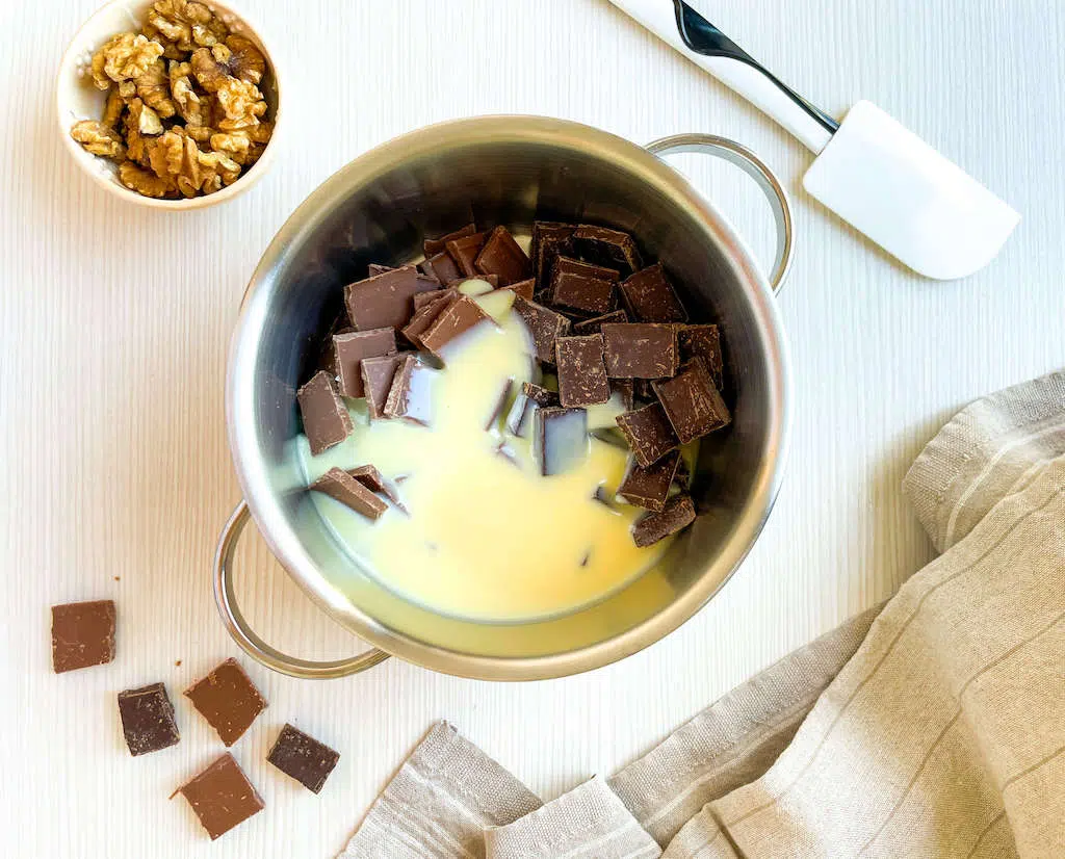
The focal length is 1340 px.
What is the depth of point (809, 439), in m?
0.45
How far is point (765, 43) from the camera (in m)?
0.45
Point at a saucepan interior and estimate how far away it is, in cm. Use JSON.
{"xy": [513, 198], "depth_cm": 41.5}
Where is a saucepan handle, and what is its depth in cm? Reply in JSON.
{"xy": [251, 634], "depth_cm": 40.5}
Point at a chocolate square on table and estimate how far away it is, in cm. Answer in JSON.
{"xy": [222, 797], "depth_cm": 43.4}
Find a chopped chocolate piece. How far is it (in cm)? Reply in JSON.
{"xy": [386, 298], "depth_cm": 40.6}
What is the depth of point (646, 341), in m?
0.40
